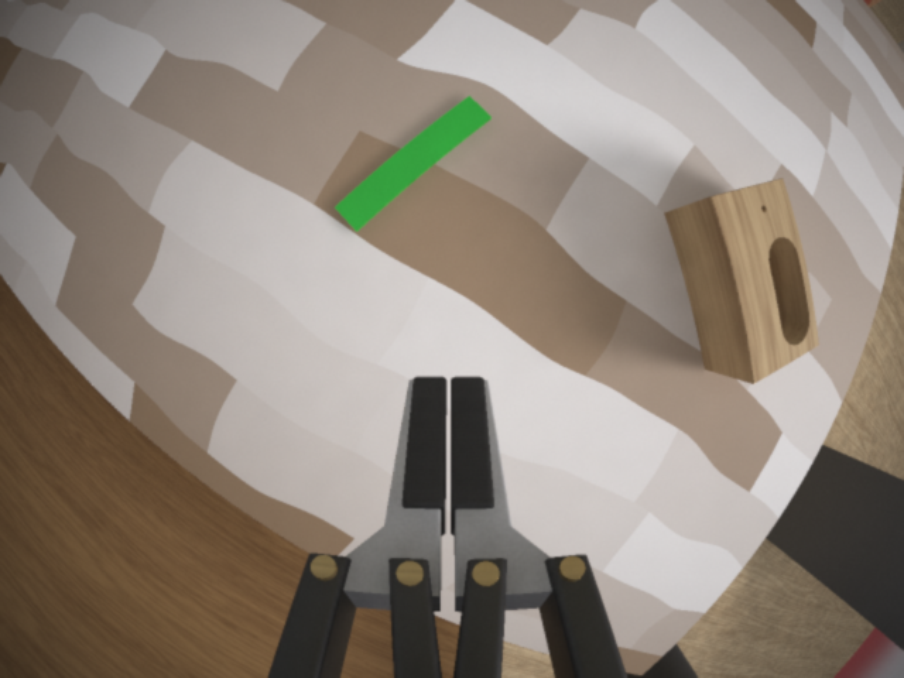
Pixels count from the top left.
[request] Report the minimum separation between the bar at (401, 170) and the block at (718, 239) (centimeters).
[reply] 12.3 cm
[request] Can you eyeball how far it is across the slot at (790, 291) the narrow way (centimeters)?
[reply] 3.0 cm
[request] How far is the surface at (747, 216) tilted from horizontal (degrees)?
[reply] 0°
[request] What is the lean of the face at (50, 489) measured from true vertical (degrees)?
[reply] 0°
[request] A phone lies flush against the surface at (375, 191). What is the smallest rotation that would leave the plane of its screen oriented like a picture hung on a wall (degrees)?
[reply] 90°
